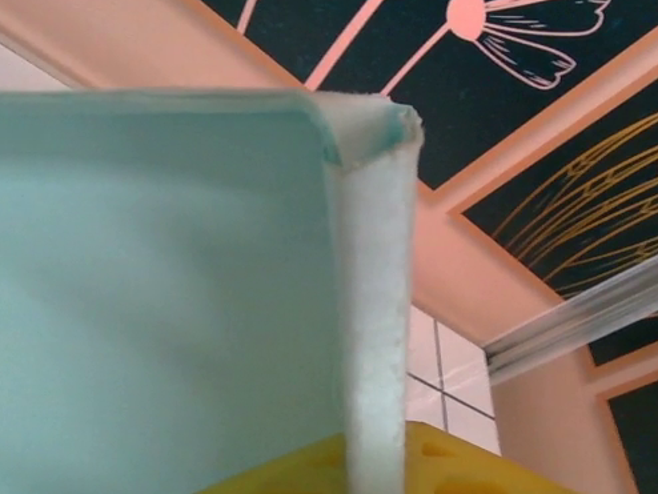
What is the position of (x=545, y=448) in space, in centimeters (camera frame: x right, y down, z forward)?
(25.7, 23.9, 60.0)

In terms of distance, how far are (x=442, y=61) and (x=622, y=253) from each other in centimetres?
32.3

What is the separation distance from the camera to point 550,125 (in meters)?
0.47

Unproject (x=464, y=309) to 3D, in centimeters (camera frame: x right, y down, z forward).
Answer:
(17.2, 8.0, 65.7)

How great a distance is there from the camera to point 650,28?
40.3cm

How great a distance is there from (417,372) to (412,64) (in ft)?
1.00

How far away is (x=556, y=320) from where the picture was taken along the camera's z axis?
2.135 ft

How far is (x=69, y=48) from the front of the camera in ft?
1.44

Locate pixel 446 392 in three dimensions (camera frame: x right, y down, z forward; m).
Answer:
(0.129, 0.158, 0.562)

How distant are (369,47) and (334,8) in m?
0.04

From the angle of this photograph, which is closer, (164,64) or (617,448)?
(164,64)

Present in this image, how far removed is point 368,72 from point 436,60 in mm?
57

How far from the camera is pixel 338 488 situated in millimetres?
67

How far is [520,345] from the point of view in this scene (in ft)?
2.23

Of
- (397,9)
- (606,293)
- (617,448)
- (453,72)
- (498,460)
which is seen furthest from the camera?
(606,293)

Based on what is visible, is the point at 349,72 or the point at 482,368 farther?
the point at 482,368

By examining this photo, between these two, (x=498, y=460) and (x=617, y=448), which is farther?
(x=617, y=448)

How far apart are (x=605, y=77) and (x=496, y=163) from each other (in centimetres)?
11.8

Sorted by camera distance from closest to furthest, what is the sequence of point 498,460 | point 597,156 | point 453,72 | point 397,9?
1. point 498,460
2. point 397,9
3. point 453,72
4. point 597,156

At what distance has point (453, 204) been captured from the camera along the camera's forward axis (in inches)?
21.27

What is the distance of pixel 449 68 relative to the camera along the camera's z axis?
438 millimetres

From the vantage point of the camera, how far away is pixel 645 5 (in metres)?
0.39

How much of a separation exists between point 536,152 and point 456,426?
29.1 centimetres
